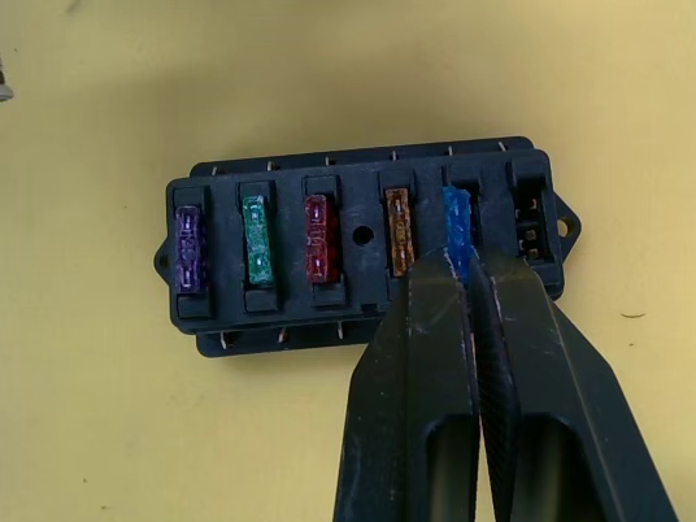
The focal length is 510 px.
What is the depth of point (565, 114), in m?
0.14
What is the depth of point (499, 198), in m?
0.12
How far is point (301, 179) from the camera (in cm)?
12.3
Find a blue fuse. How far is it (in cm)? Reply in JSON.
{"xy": [457, 199], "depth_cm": 10.7}
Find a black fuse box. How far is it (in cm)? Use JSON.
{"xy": [238, 314], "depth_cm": 11.9}
